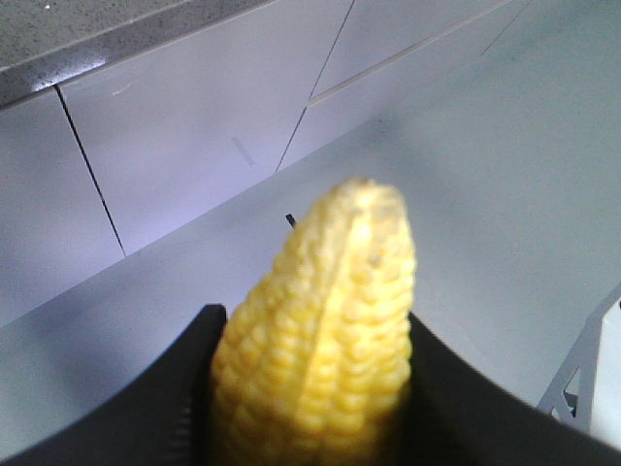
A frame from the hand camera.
The depth of point 426,285 is 1.34 m.
When point 323,149 and point 416,324 are compared by camera distance, the farther is point 323,149.
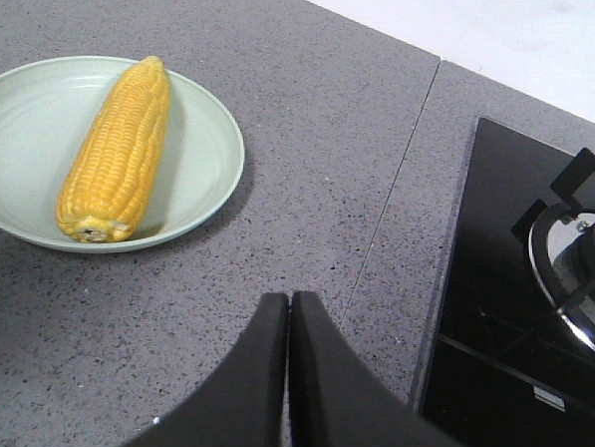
The depth of point 205,340 is 0.30 m.
When point 424,230 and point 498,440 are compared by camera distance, the farther is point 424,230.
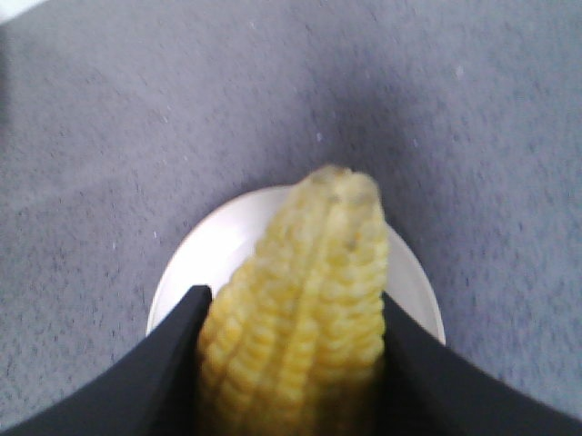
The depth of point 247,290 is 0.09 m.
When point 286,183 and point 480,351 are compared by camera distance, the farther is point 286,183.
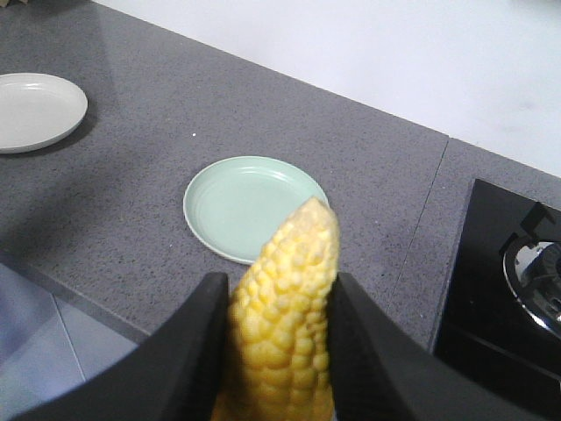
The depth of point 399,140 is 0.79 m.
When point 422,373 and point 94,38 are compared by camera distance, the farther is point 94,38.
